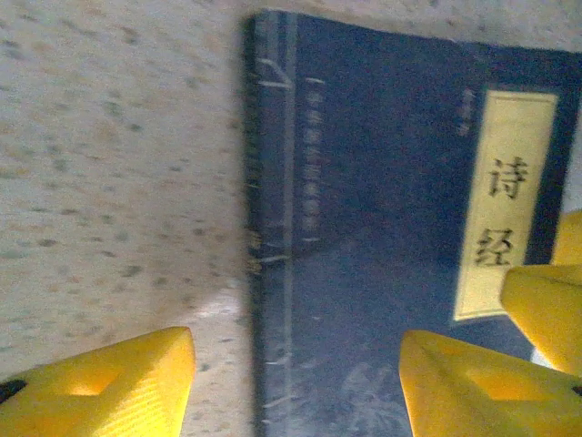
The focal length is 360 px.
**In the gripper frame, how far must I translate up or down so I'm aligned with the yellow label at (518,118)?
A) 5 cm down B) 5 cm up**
B)

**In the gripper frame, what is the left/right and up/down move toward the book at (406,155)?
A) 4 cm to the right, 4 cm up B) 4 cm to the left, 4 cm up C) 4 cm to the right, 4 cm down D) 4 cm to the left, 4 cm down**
A)

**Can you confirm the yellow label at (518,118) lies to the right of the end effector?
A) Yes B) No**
A)

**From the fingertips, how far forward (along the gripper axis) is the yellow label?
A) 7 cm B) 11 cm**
A)

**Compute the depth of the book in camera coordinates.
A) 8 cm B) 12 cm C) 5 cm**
B)

